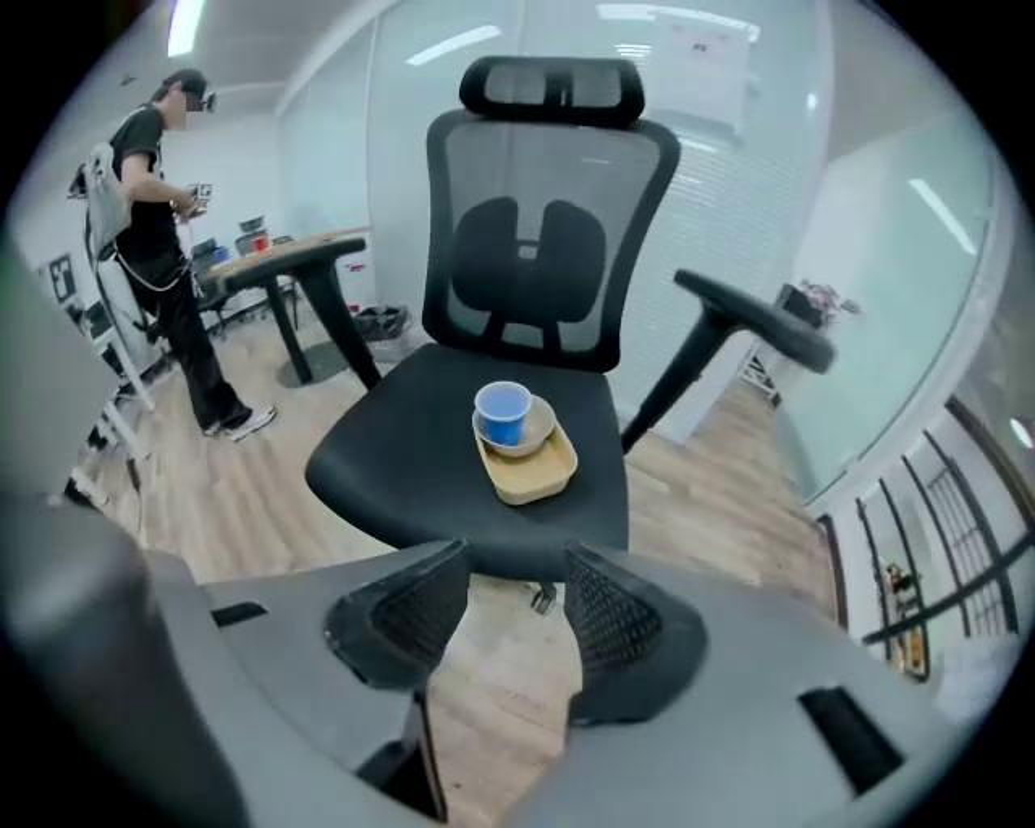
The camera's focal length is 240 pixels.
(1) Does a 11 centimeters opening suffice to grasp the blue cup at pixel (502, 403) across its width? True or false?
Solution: True
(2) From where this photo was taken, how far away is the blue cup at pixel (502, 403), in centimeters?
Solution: 32.2 centimeters
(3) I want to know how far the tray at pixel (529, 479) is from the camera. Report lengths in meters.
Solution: 0.308 meters
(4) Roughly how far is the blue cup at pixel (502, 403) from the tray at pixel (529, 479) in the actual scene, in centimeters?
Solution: 10.6 centimeters
